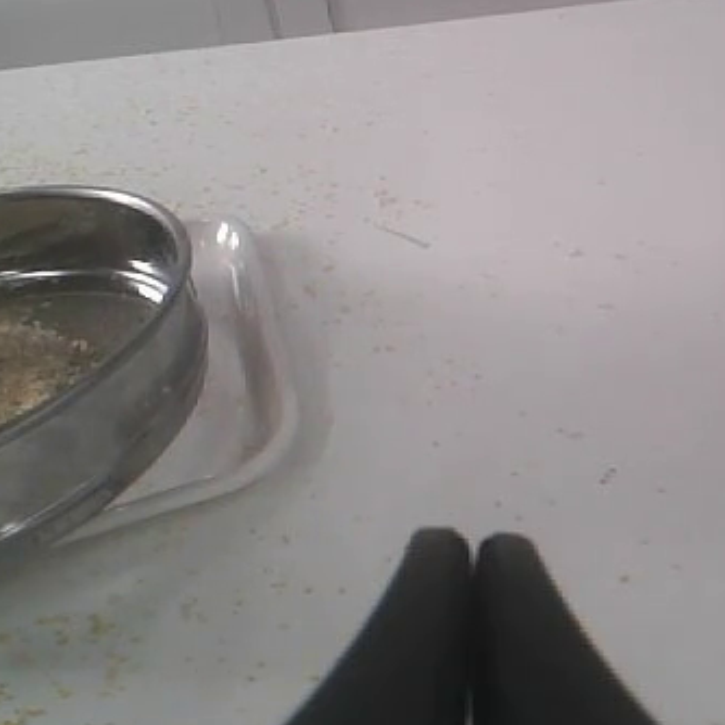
forward distance from the jaw tips along the gripper's pointing direction to the tray located at (248,396) - 274 mm
